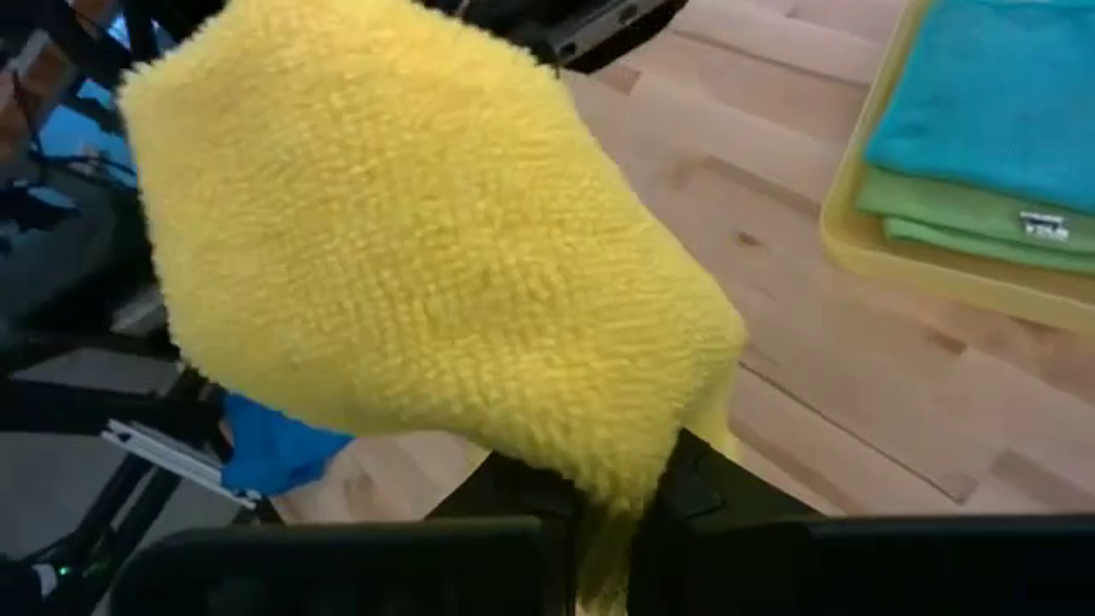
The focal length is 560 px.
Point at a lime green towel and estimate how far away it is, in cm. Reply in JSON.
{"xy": [955, 216], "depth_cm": 35.8}
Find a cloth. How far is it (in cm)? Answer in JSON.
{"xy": [986, 125], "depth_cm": 35.1}
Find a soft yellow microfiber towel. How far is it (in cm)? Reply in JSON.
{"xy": [428, 276], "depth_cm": 7.3}
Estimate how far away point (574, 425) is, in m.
0.07
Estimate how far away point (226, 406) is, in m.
0.59
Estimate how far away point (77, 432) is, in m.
0.50
